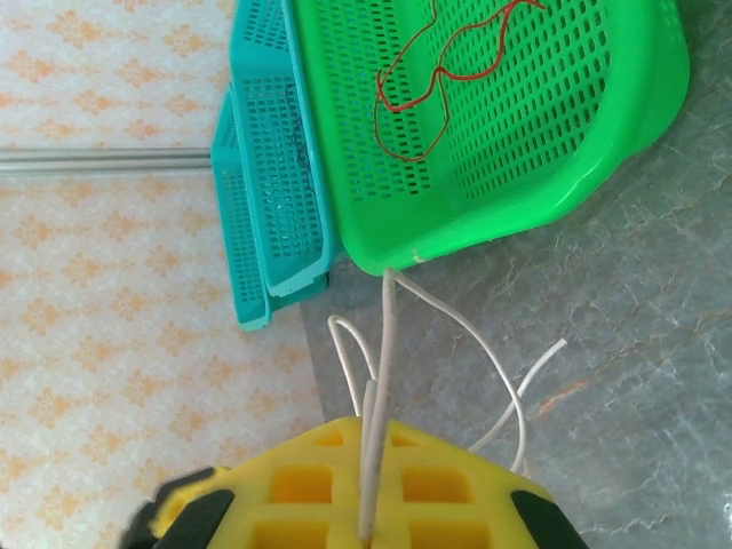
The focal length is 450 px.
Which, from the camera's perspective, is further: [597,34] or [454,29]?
[454,29]

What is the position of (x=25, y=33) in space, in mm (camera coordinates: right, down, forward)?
(-409, -281, 526)

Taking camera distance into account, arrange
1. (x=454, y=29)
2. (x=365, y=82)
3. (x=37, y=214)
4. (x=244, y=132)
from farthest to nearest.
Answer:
(x=37, y=214) > (x=244, y=132) > (x=365, y=82) > (x=454, y=29)

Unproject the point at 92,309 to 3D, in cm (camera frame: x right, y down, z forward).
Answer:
(-45.6, 6.3, 72.6)

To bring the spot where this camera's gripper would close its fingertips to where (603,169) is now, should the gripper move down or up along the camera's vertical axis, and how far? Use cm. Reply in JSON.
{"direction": "up", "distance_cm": 7.1}

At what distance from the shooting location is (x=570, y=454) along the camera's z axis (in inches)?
12.08

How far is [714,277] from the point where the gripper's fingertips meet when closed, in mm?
208

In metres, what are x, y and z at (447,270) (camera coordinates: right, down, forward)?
(0.070, 0.000, 0.405)

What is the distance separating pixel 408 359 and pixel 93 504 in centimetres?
54.4

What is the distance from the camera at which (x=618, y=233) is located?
0.837ft

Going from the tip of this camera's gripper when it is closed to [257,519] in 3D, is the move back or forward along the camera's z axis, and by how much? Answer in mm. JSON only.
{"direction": "back", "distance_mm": 35}

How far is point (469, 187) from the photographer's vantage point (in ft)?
1.159

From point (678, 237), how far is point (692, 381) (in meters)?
0.075

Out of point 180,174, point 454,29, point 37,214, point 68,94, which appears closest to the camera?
point 454,29

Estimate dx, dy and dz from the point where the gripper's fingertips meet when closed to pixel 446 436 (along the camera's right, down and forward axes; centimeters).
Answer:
(7.5, 12.9, 34.8)

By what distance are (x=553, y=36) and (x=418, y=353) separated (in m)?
0.311

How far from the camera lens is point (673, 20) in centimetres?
19.6

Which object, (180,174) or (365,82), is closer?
(365,82)

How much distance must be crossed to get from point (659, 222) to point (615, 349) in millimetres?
79

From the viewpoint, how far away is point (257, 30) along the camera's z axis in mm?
561

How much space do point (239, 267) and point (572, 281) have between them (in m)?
0.644

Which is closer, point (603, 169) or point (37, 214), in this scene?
point (603, 169)

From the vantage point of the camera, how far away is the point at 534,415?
0.332 meters

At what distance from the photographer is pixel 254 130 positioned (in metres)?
0.598

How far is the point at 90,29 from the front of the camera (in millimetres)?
540

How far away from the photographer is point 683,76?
0.202m

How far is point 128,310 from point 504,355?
0.648 metres
